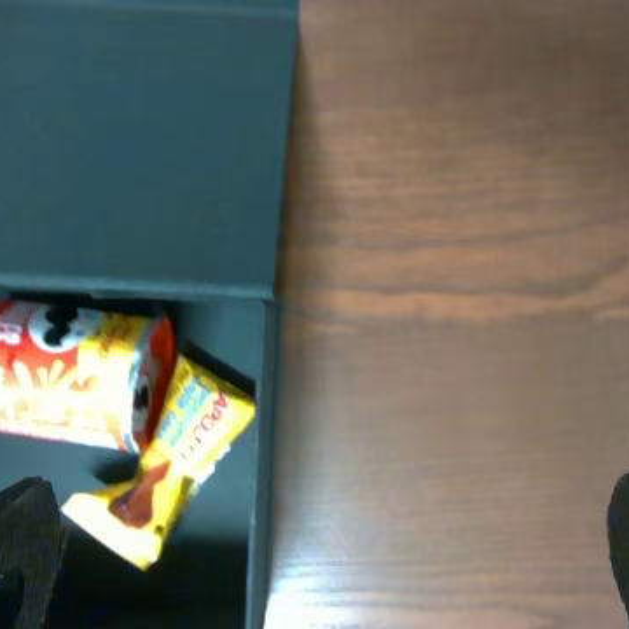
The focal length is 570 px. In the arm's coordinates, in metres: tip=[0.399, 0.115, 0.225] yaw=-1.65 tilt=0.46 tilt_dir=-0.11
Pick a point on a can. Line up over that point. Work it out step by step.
Can: pixel (37, 369)
Going straight down, the gripper lands at: (319, 385)
Offset right in the image ≈ -0.129 m
Offset up in the image ≈ 0.013 m
Image right, in the arm's axes = (cos(yaw), sin(yaw)) = (cos(-1.65), sin(-1.65)) = (-0.079, -0.997)
Image up, in the arm's axes = (-sin(yaw), cos(yaw)) = (0.997, -0.079)
Move = offset right * image right + offset up * image up = -0.129 * (-0.079, -0.997) + 0.013 * (0.997, -0.079) = (0.023, 0.128) m
Target = tip + move = (0.399, 0.115) + (0.023, 0.128) = (0.422, 0.243) m
Distance to move = sqrt(0.023^2 + 0.128^2) = 0.130 m
Lined up to begin with (within 0.02 m)? 0.130 >= 0.02, so no
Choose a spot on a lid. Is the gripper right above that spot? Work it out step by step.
Lid: pixel (76, 168)
Going straight down, the gripper lands at: (319, 385)
Offset right in the image ≈ -0.119 m
Offset up in the image ≈ 0.109 m
Image right, in the arm's axes = (cos(yaw), sin(yaw)) = (cos(-1.65), sin(-1.65)) = (-0.079, -0.997)
Image up, in the arm's axes = (-sin(yaw), cos(yaw)) = (0.997, -0.079)
Move = offset right * image right + offset up * image up = -0.119 * (-0.079, -0.997) + 0.109 * (0.997, -0.079) = (0.118, 0.110) m
Target = tip + move = (0.399, 0.115) + (0.118, 0.110) = (0.517, 0.225) m
Distance to move = sqrt(0.118^2 + 0.110^2) = 0.161 m
Lined up (within 0.02 m)? 0.161 >= 0.02, so no
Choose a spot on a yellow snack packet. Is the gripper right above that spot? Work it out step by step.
Yellow snack packet: pixel (126, 514)
Going straight down, the gripper lands at: (319, 385)
Offset right in the image ≈ -0.102 m
Offset up in the image ≈ -0.066 m
Image right, in the arm's axes = (cos(yaw), sin(yaw)) = (cos(-1.65), sin(-1.65)) = (-0.079, -0.997)
Image up, in the arm's axes = (-sin(yaw), cos(yaw)) = (0.997, -0.079)
Move = offset right * image right + offset up * image up = -0.102 * (-0.079, -0.997) + (-0.066) * (0.997, -0.079) = (-0.058, 0.107) m
Target = tip + move = (0.399, 0.115) + (-0.058, 0.107) = (0.341, 0.222) m
Distance to move = sqrt((-0.058)^2 + 0.107^2) = 0.122 m
Lined up (within 0.02 m)? 0.122 >= 0.02, so no
